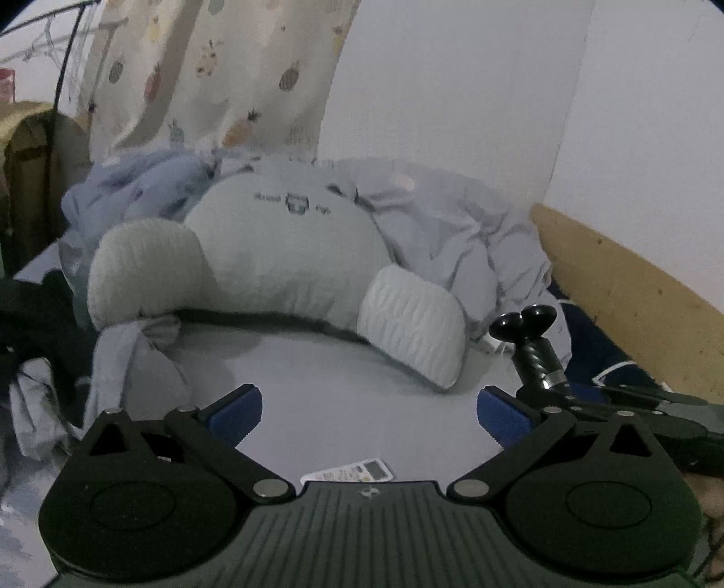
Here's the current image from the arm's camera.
What's farther from the viewpoint: the point at x=370, y=80 or the point at x=83, y=303?
[A] the point at x=370, y=80
[B] the point at x=83, y=303

A

Which of the point at x=400, y=285 or the point at x=293, y=135 is the shorter distance from the camera?
[A] the point at x=400, y=285
[B] the point at x=293, y=135

A

How far from the point at x=83, y=303 is the point at x=171, y=407?
[A] 13.5 cm
[B] 20.8 cm
[C] 8.8 cm
[D] 31.8 cm

B

How far back from the lens is the point at x=171, y=407?
[A] 38.3 cm
[B] 72.7 cm
[C] 20.2 cm
[D] 10.6 cm

A

What's the camera depth reading for the point at x=329, y=167?
[A] 112.5 cm
[B] 63.3 cm

A

